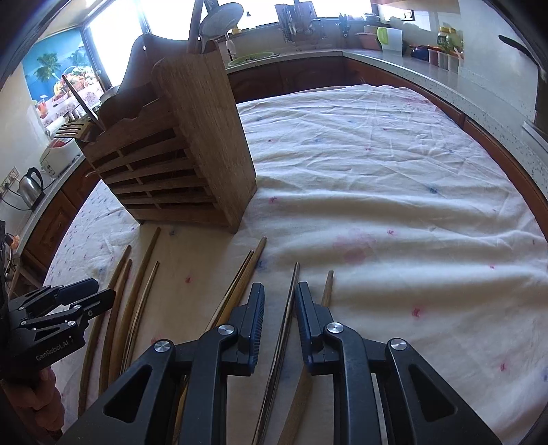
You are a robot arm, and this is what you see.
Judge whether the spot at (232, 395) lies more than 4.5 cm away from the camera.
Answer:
Yes.
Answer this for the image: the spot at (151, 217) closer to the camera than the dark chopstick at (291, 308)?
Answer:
No.
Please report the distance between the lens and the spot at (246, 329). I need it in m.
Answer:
0.078 m.
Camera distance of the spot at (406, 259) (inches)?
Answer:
4.8 in.
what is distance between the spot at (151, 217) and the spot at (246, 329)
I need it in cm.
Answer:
17.1 cm.
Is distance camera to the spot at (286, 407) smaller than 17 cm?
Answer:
Yes.
